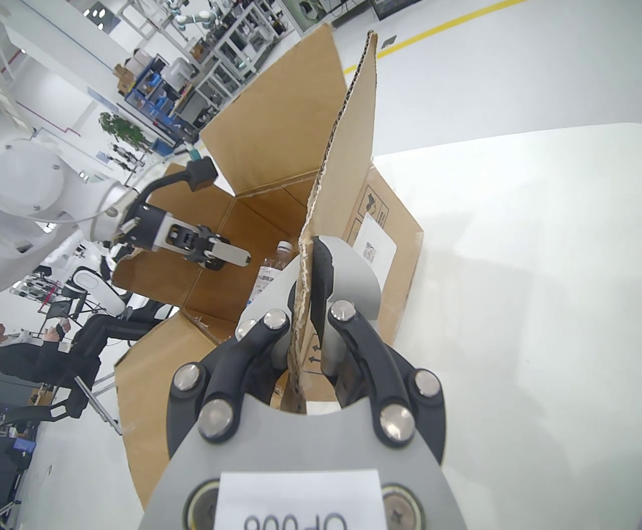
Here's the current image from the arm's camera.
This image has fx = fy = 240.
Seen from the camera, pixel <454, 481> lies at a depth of 0.7 feet.
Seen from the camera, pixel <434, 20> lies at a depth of 5.5 feet.
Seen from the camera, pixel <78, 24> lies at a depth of 10.8 feet.
